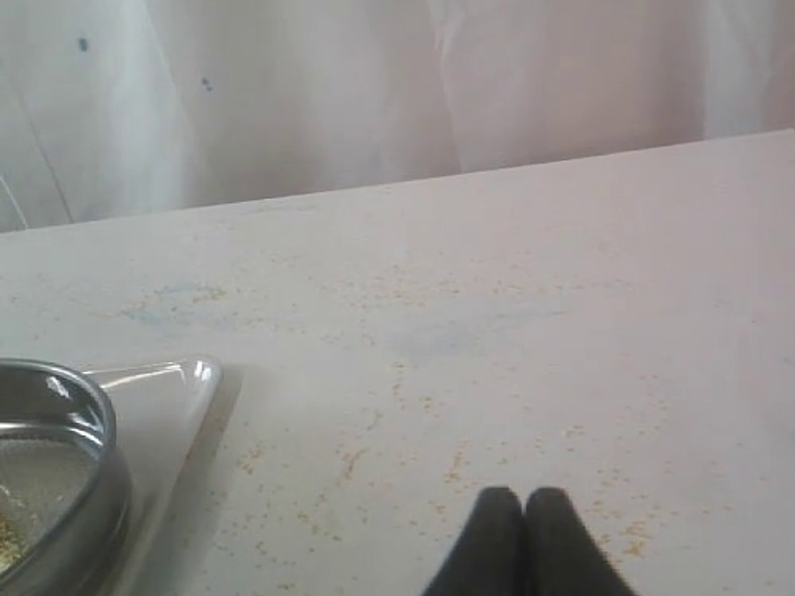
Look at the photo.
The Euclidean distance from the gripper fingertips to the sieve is 34.9 centimetres.
